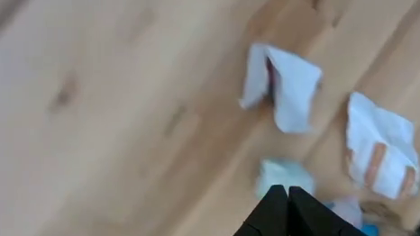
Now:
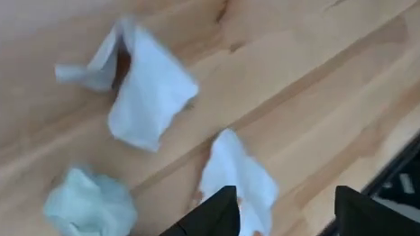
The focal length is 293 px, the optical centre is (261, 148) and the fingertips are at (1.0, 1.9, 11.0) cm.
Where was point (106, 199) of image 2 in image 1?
[292, 174]
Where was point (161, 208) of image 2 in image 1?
[327, 169]
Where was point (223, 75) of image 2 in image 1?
[335, 49]
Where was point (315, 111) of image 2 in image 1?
out of view
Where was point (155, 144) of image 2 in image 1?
[307, 126]
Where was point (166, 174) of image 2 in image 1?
[320, 143]
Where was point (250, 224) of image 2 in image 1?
[399, 162]
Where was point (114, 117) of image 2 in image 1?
[278, 120]
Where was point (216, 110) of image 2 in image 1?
[339, 80]
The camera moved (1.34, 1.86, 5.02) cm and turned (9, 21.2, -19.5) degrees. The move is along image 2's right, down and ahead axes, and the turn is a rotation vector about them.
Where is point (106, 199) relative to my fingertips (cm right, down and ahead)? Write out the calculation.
In image 1: (292, 174)
Lens distortion: small
Corrected for the turn = (292, 174) rotated by (-9, -21.2, 19.5) degrees = (163, 213)
Shift in x = 163 - 106 = 57 px
Pixels from centre = 163 - 261 = -98 px
Depth = (focal length * move right - pixels from centre * move ahead) / shift = (293 * 1.34 - (-98) * 5.02) / 57 = (392.62 - (-491.96)) / 57 = 884.58 / 57 = 15.5 cm
Right of the camera = (x - centre x) * depth / focal length = (106 - 261) * 15.5 / 293 = -8.2 cm
Down from the camera = (y - centre y) * depth / focal length = (199 - 148) * 15.5 / 293 = 2.7 cm
From the fingertips = (right, down, depth) - fingertips = (-8.2, 2.7, 15.5) - (1.0, 1.9, 11.0) = (-9.2, 0.8, 4.5) cm
Between the fingers? no
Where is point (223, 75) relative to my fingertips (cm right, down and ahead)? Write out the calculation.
In image 1: (335, 49)
Lens distortion: small
Corrected for the turn = (335, 49) rotated by (-9, -21.2, 19.5) degrees = (245, 111)
Shift in y = 111 - 75 = 36 px
Pixels from centre = 111 - 148 = -37 px
Depth = (focal length * move down - pixels from centre * move ahead) / shift = (293 * 1.86 - (-37) * 5.02) / 36 = (544.98 - (-185.74)) / 36 = 730.72 / 36 = 20.3 cm
Right of the camera = (x - centre x) * depth / focal length = (223 - 261) * 20.3 / 293 = -2.6 cm
Down from the camera = (y - centre y) * depth / focal length = (75 - 148) * 20.3 / 293 = -5.1 cm
From the fingertips = (right, down, depth) - fingertips = (-2.6, -5.1, 20.3) - (1.0, 1.9, 11.0) = (-3.6, -7.0, 9.3) cm
Between the fingers? no
